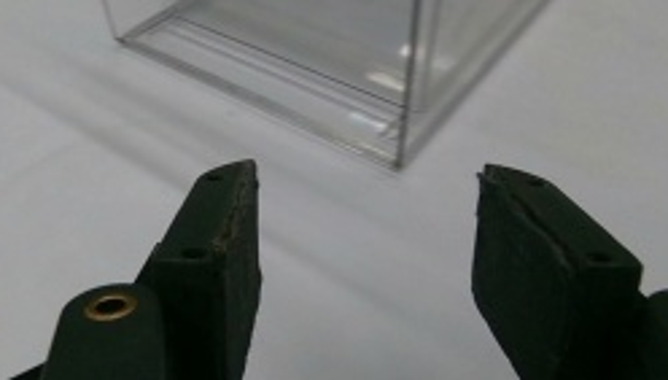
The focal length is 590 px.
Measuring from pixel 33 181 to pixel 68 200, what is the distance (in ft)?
0.062

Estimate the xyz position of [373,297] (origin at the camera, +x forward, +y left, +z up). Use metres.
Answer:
(0.185, -0.012, -0.034)

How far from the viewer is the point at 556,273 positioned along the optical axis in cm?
7.7

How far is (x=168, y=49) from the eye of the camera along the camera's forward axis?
27.9 cm

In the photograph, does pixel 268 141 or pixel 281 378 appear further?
pixel 268 141

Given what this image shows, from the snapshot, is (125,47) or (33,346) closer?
(33,346)

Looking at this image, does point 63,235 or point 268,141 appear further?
point 268,141

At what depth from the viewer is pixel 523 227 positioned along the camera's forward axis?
0.281ft

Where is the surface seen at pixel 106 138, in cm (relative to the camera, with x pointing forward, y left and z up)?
(23.6, 9.3, 2.1)

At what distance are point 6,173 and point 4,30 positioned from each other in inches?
4.33

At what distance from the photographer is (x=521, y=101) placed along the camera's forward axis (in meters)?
0.254

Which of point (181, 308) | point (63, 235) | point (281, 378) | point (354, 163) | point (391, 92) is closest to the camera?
point (181, 308)

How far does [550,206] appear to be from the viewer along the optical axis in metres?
0.088

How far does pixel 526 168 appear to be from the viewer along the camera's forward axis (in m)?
0.225

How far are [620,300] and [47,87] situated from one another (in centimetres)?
25.5

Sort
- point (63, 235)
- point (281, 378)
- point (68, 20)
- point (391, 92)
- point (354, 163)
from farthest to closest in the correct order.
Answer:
point (68, 20) > point (391, 92) > point (354, 163) > point (63, 235) > point (281, 378)

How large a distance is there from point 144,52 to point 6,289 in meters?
0.133

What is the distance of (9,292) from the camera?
7.29 inches

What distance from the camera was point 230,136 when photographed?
237 mm

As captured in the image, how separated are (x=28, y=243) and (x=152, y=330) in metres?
0.157

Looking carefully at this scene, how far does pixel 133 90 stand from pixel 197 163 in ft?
0.194

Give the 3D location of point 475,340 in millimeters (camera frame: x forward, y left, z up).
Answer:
(175, -42, -45)

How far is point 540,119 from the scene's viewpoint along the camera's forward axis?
0.245m
